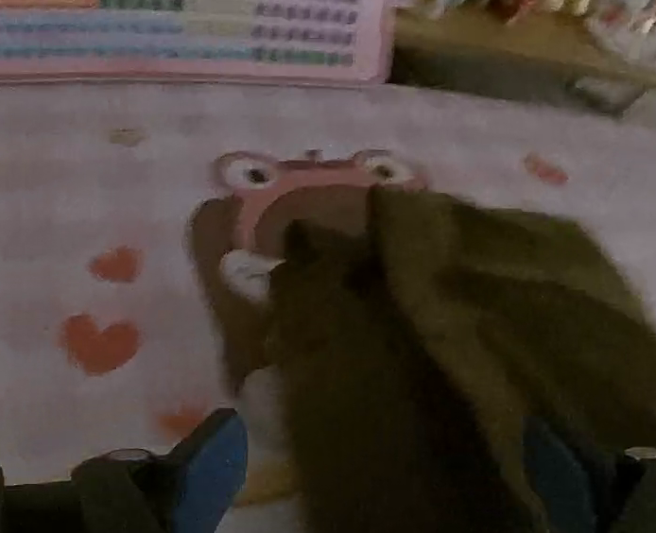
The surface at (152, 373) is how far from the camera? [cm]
27.0 cm.
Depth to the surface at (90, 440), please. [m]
I'd say 0.238 m.
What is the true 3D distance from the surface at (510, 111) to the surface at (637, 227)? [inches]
Roughly 6.2 in in a straight line.
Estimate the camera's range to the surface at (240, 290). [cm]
Estimated at 32.0 cm.
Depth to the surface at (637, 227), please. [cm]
It's about 48.1 cm away.
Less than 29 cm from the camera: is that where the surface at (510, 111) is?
no
